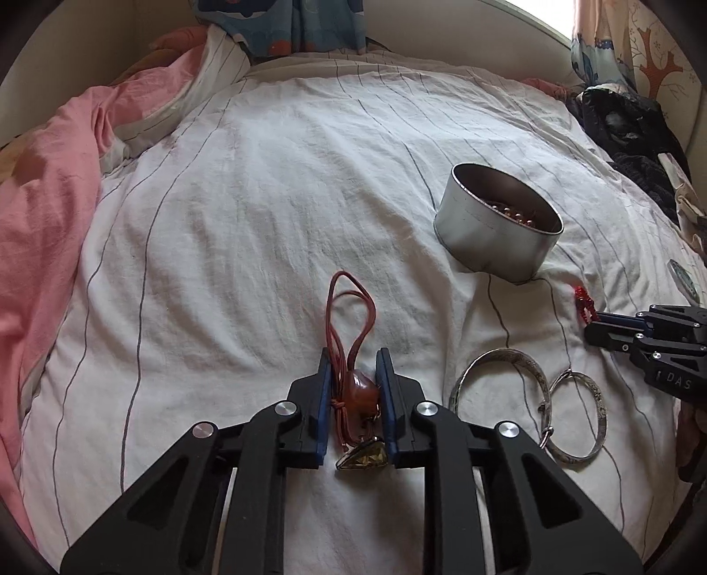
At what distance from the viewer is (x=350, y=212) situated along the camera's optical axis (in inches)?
6.90

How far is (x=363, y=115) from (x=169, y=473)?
1.424 feet

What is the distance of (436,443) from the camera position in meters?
0.062

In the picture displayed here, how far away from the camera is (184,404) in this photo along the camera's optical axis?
105 millimetres

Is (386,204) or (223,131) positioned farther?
(223,131)

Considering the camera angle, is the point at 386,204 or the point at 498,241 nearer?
the point at 498,241

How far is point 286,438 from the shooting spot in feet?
0.222

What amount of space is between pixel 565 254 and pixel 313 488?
0.246 meters

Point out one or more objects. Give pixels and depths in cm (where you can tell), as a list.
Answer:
- amber stone [363, 389]: 10.6 cm
- brown cord necklace [348, 309]
- yellowish triangular pendant [364, 458]: 8.9 cm
- tin [494, 239]: 15.4 cm
- white striped bedsheet [264, 199]: 18.0 cm
- crumpled pink blanket [53, 212]

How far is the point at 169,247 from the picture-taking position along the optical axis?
0.495 feet

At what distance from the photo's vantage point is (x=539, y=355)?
13.2 cm

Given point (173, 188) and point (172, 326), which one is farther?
point (173, 188)

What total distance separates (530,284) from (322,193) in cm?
16.2

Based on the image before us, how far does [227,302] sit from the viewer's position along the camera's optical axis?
13.7 cm

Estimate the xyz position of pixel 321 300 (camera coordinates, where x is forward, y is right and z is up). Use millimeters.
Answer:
(142, -16, -6)

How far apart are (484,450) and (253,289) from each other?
130 mm

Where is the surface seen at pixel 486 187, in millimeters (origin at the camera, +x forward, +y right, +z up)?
(207, 119, 89)

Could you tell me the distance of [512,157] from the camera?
29.9cm
